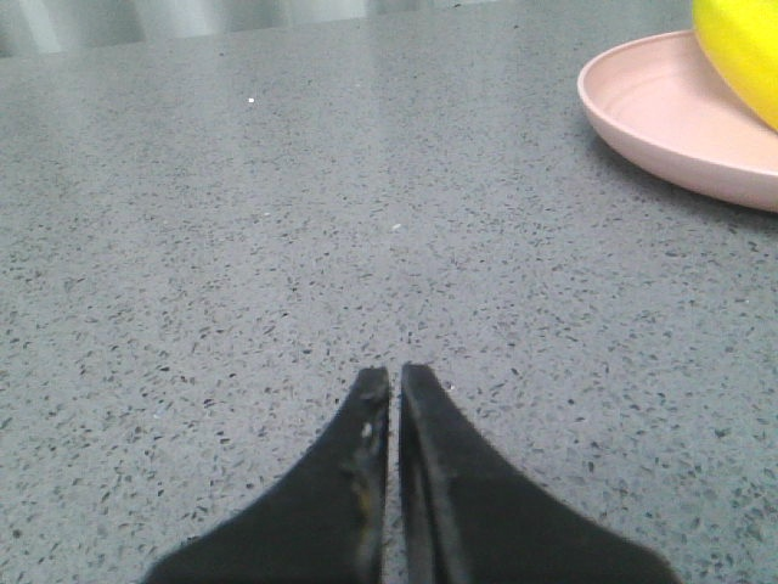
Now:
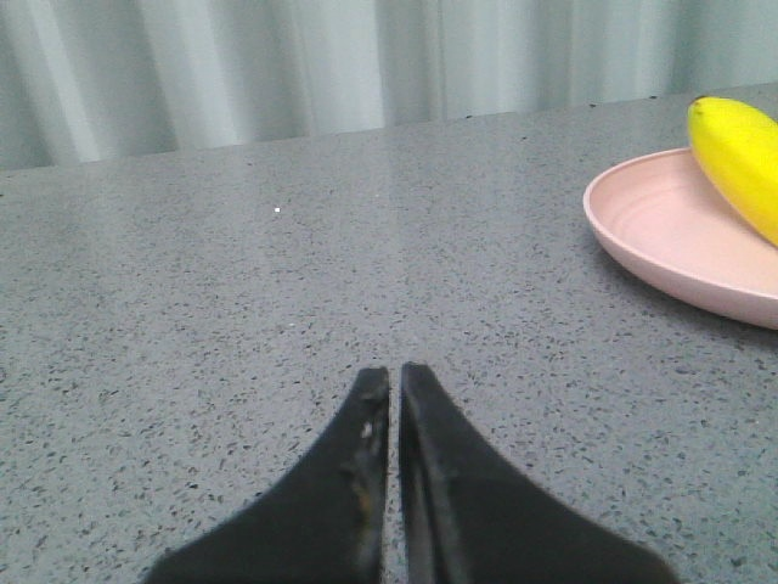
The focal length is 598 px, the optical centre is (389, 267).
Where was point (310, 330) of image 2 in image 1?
[286, 219]
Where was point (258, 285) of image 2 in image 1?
[231, 175]
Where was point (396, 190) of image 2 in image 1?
[379, 80]
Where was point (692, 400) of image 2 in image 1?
[681, 282]
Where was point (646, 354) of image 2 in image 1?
[635, 238]
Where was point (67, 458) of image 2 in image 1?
[31, 343]
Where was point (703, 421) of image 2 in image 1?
[691, 301]
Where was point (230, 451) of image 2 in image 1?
[203, 336]
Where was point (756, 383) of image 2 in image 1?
[748, 265]
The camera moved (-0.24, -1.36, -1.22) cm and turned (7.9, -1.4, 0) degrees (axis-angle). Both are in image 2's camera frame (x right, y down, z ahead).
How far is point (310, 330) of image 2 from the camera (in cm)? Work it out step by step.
Match in image 1: (286, 219)
Lens distortion: small
Corrected for the turn = (286, 219) rotated by (-7.9, 1.4, 0) degrees = (301, 302)
Parallax in y = 302 - 330 = -28 px
Pixels from centre = 302 - 267 = 35 px
Depth = (focal length × move down - pixels from centre × move ahead) / parallax = (598 × (-1.36) - 35 × (-1.22)) / (-28) = (-813.28 - (-42.7)) / (-28) = -770.58 / (-28) = 27.5 cm
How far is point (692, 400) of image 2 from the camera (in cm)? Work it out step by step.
Match in image 1: (681, 282)
Lens distortion: small
Corrected for the turn = (681, 282) rotated by (-7.9, 1.4, 0) degrees = (703, 366)
Parallax in y = 366 - 400 = -34 px
Pixels from centre = 366 - 267 = 99 px
Depth = (focal length × move down - pixels from centre × move ahead) / parallax = (598 × (-1.36) - 99 × (-1.22)) / (-34) = (-813.28 - (-120.78)) / (-34) = -692.5 / (-34) = 20.4 cm
